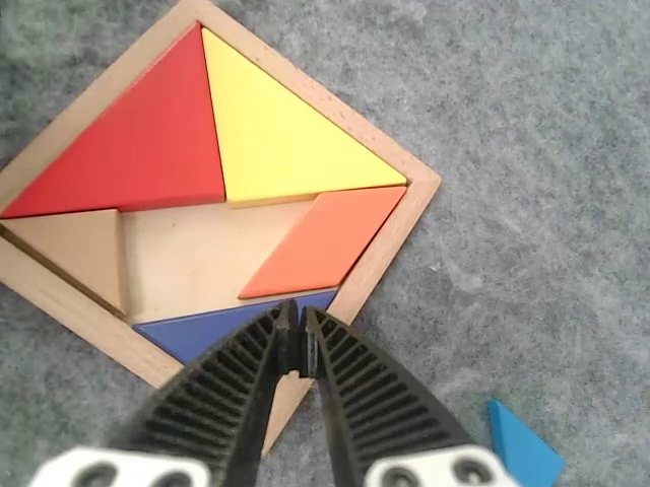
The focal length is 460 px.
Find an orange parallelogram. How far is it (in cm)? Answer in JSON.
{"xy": [325, 238], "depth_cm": 16.6}
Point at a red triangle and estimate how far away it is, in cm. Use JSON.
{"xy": [143, 133], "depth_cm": 15.8}
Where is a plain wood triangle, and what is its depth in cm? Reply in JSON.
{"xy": [76, 249], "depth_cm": 14.6}
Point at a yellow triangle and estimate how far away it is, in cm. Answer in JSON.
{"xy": [279, 133], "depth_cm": 17.0}
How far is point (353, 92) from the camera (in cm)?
19.3
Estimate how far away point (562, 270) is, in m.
0.198
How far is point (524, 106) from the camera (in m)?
0.213
